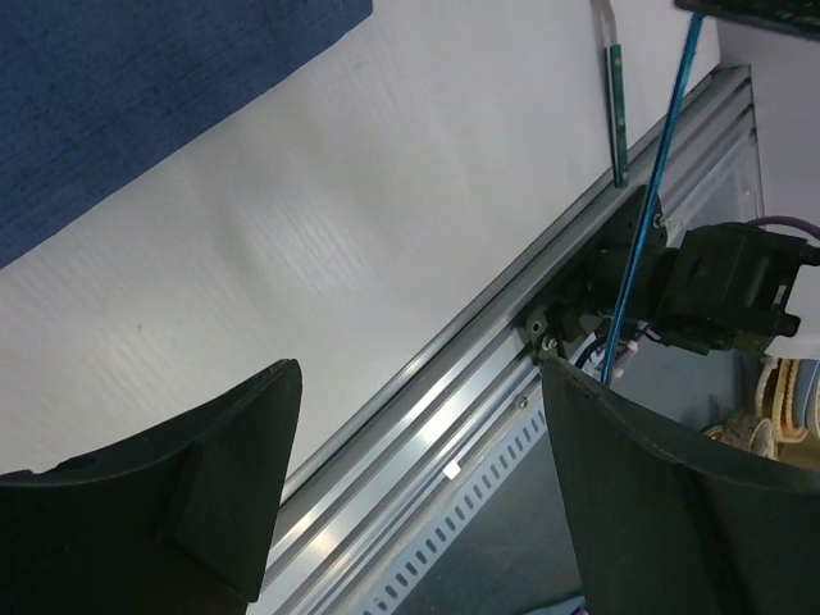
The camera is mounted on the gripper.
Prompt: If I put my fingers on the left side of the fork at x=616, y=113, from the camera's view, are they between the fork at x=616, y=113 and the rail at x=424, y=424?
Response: Yes.

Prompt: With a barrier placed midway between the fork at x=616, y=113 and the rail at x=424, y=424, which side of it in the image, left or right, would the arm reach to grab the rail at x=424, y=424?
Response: Left.

